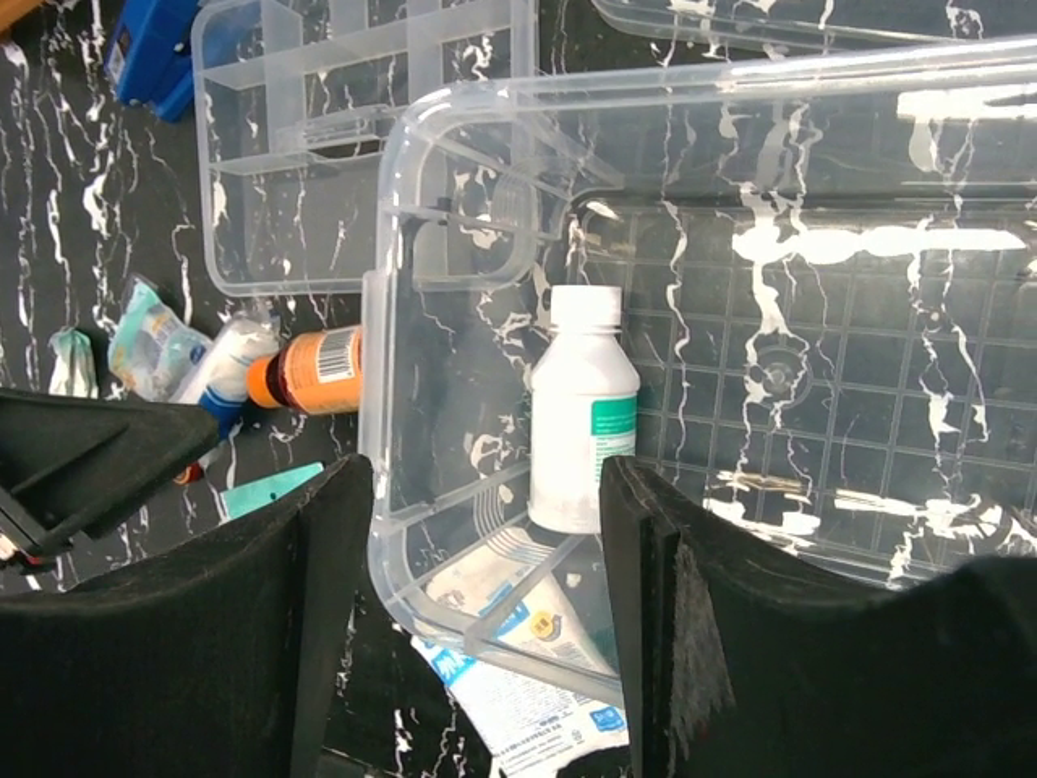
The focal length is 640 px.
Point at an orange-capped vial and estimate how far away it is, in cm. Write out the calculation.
Pixel: (315, 376)
Edges: (303, 334), (303, 410)
Apparent size = 410 - 334 = 76 px
Actual size ~ 3.9 cm
Distance = focal length * actual size / apparent size = 640 * 3.9 / 76 = 32.8 cm
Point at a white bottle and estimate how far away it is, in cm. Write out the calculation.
Pixel: (585, 380)
Edges: (581, 532), (588, 286)
Apparent size = sqrt((588 - 581)**2 + (532 - 286)**2) = 246 px
Actual size ~ 9.9 cm
Distance = focal length * actual size / apparent size = 640 * 9.9 / 246 = 25.8 cm
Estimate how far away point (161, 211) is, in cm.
41.2
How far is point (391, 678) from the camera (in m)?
0.374
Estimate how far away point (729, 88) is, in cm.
14.3
